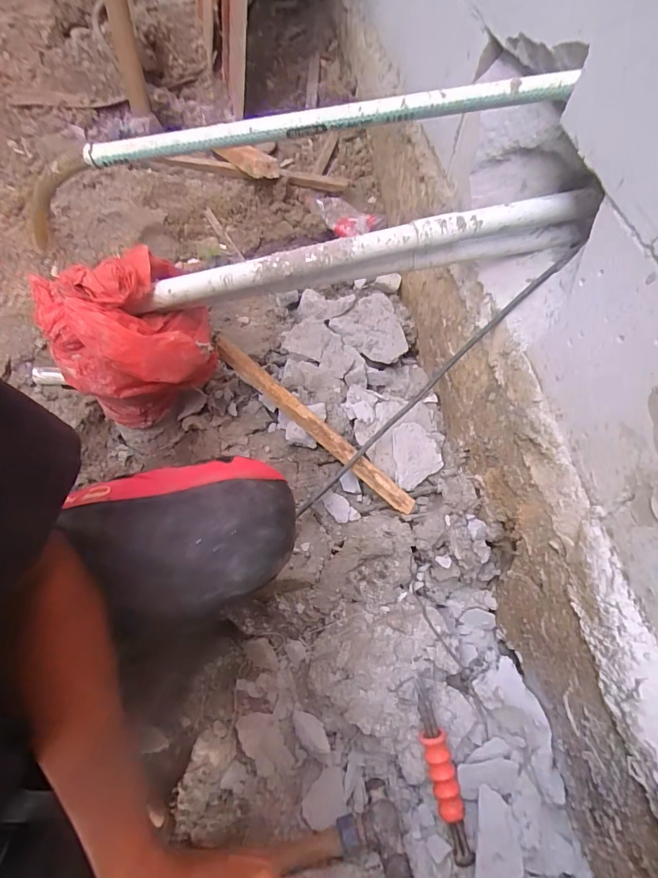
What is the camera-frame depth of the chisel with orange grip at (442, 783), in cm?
51.9
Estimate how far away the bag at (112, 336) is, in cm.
58.1
